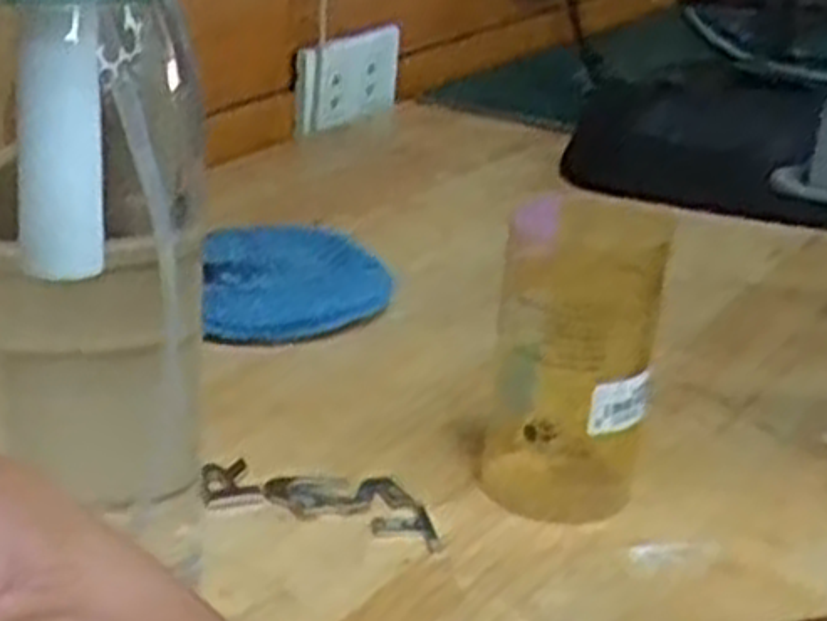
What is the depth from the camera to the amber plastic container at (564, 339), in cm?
42.3
